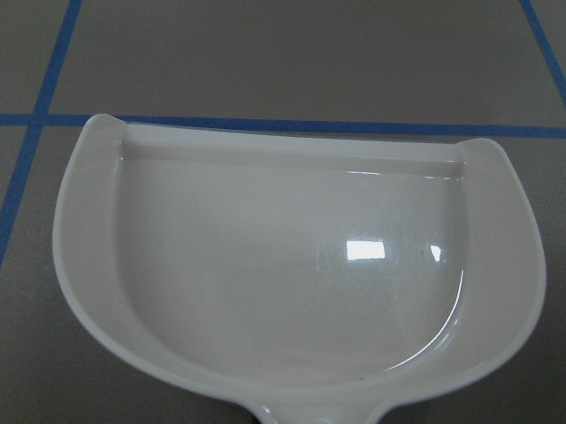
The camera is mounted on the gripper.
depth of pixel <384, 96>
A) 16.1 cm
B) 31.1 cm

B) 31.1 cm

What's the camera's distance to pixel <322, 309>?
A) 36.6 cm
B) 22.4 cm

B) 22.4 cm

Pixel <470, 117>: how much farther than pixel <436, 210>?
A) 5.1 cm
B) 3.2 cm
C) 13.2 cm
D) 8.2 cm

A) 5.1 cm

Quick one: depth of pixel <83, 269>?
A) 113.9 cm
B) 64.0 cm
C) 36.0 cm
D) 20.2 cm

D) 20.2 cm

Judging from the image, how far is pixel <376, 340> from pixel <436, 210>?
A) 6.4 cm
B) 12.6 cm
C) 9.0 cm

C) 9.0 cm

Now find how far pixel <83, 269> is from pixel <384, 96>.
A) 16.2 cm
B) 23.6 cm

B) 23.6 cm

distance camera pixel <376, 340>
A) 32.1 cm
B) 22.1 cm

B) 22.1 cm

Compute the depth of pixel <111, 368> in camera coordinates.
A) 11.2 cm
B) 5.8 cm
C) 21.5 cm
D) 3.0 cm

C) 21.5 cm

